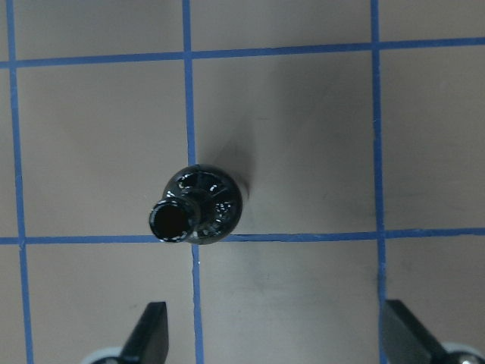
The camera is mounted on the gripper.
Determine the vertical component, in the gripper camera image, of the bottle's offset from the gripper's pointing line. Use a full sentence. To bring the jaws onto the bottle vertically in the wrist view, the gripper should travel 1.2 inches up.
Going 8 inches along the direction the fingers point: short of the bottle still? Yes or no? no
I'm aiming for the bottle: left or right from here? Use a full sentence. From the hand's current position, the bottle is to the left.
